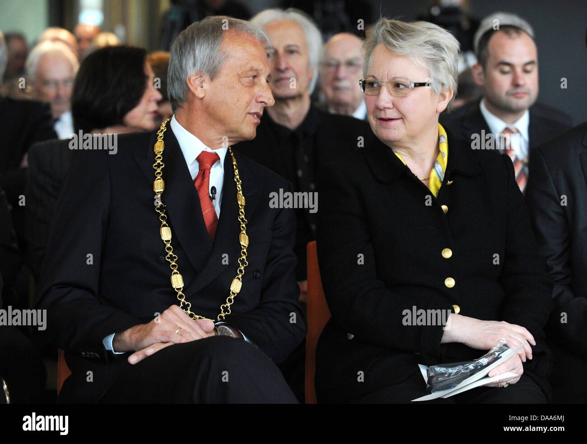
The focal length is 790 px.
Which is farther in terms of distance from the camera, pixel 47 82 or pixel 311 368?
pixel 47 82

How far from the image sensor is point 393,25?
2.63 metres

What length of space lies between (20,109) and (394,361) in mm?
2941

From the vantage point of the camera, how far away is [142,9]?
1002 centimetres

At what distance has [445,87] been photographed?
8.78ft

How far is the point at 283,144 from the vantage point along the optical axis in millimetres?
3766

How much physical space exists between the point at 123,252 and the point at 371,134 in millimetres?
1624

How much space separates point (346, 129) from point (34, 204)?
1.49 m

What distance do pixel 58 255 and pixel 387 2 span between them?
726 centimetres

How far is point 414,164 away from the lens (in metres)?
2.72

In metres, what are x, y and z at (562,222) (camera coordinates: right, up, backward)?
(0.94, 0.00, -2.75)

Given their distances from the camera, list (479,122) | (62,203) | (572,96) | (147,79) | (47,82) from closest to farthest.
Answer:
(62,203) < (147,79) < (479,122) < (47,82) < (572,96)

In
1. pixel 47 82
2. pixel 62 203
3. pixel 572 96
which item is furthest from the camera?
pixel 572 96

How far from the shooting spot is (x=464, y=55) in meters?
6.79

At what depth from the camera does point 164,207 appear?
2.52 m

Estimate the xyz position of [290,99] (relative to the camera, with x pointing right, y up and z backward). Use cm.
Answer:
(-1, 59, -380)

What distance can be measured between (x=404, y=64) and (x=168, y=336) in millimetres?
1169

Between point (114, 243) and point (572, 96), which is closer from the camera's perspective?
point (114, 243)

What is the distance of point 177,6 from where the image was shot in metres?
6.53

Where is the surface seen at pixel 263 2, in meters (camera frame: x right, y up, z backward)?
(-0.36, 2.63, -9.41)

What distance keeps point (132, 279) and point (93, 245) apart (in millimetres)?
161

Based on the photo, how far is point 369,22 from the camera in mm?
7391

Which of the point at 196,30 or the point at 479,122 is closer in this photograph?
the point at 196,30
